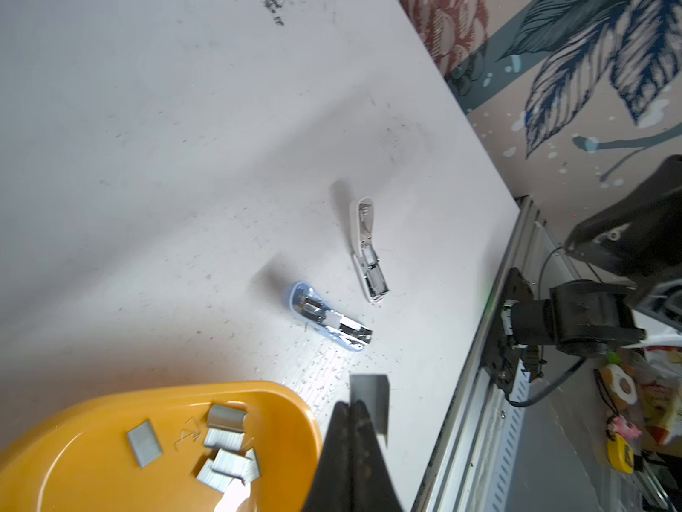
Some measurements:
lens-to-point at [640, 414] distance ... 60.1 cm
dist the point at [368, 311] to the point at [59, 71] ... 31.8 cm
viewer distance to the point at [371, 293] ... 32.5 cm
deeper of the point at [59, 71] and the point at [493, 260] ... the point at [493, 260]
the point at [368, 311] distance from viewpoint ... 32.1 cm
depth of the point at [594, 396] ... 57.5 cm
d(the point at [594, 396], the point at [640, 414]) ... 13.4 cm
